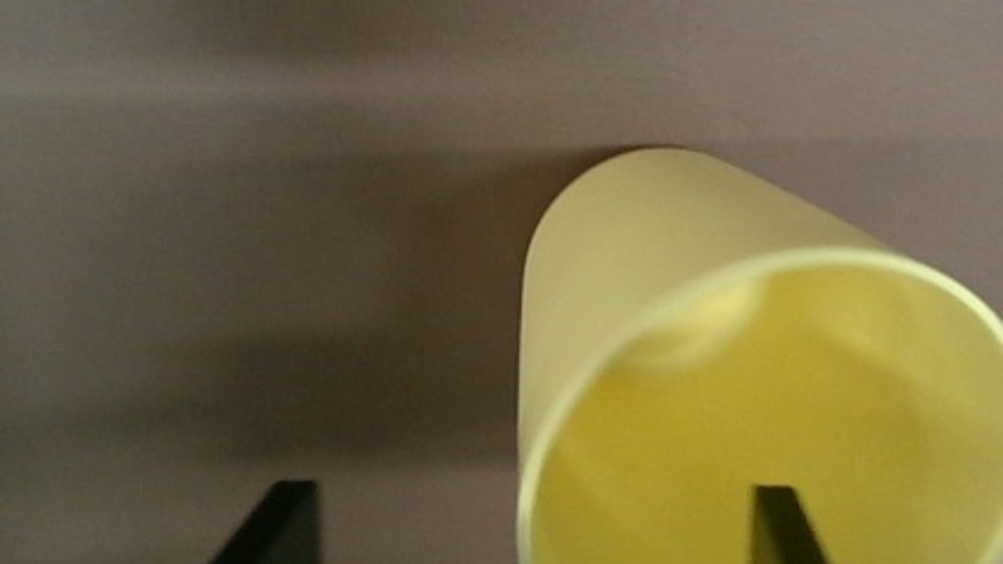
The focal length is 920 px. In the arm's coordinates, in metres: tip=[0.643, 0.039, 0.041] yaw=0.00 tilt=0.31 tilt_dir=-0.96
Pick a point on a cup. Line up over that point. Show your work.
Cup: at (778, 399)
Spot straight below the gripper: (537, 516)
Gap right in the image ≈ 0.052 m
Gap up in the image ≈ 0.005 m
Image right, in the arm's axes = (cos(yaw), sin(yaw)) = (cos(0.00), sin(0.00)) = (1.000, 0.000)
Image up, in the arm's axes = (-sin(yaw), cos(yaw)) = (0.000, 1.000)
Move = gap right × image right + gap up × image up = 0.052 × (1.000, 0.000) + 0.005 × (0.000, 1.000) = (0.052, 0.005) m
New position = tip + move = (0.643, 0.039) + (0.052, 0.005) = (0.695, 0.044) m
Length of the move = √(0.052² + 0.005²) = 0.052 m
Lined up already (within 0.02 m)? 0.052 ≥ 0.02, so no
